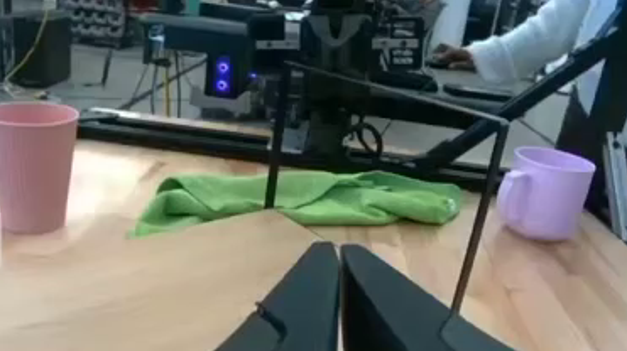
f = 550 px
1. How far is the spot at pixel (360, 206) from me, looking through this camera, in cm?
75.0 cm
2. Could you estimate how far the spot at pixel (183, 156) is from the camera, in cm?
88.5 cm
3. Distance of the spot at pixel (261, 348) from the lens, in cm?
6.5 cm
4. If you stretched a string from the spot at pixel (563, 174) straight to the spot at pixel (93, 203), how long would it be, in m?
0.584 m
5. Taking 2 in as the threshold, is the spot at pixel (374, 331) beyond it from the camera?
yes
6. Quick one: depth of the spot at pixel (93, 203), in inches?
26.7 in
